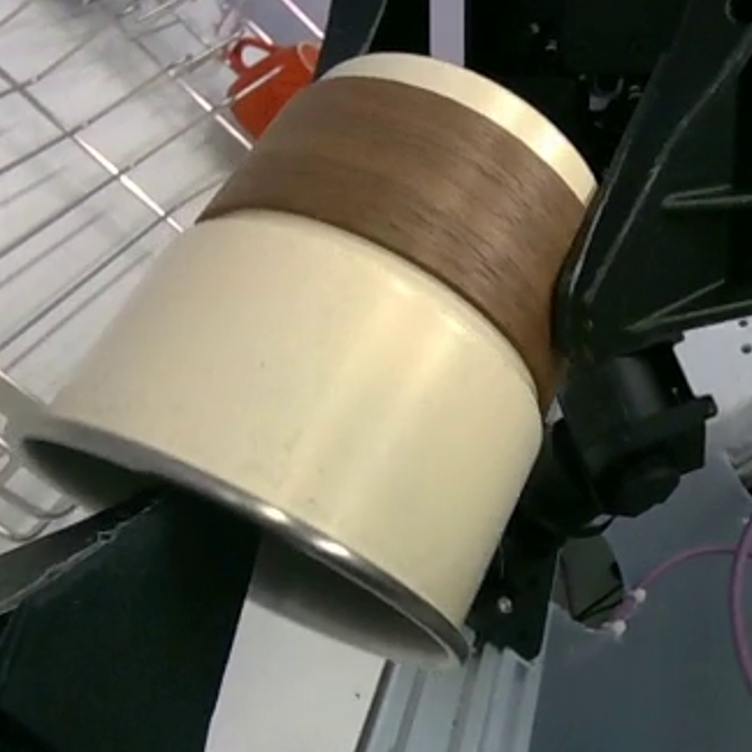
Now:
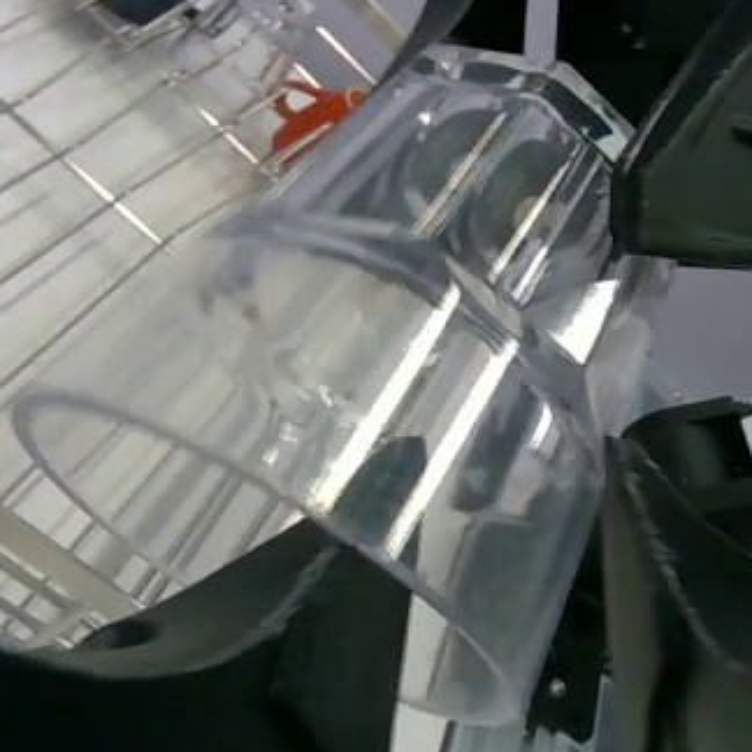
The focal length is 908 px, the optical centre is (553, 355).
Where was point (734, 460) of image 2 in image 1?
[671, 387]
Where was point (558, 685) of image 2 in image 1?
[505, 603]
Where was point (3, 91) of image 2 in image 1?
out of view
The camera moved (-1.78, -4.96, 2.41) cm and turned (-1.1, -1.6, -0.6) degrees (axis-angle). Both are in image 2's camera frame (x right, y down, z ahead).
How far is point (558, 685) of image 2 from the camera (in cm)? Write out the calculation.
Match in image 1: (505, 603)
Lens distortion: small
Without the rotation = (505, 603) rotated by (1.1, 1.6, 0.6) degrees = (528, 584)
Parallax in y = 584 - 685 = -101 px
Pixels from centre = 584 - 355 = 229 px
Depth = (focal length × move down - pixels from centre × move ahead) / parallax = (908 × (-4.96) - 229 × 2.41) / (-101) = (-4503.68 - 551.89) / (-101) = -5055.57 / (-101) = 50.1 cm
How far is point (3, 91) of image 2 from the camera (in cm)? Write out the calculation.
Match in image 1: out of view, so can't triangulate
Depth by eye ≈ 44.6 cm
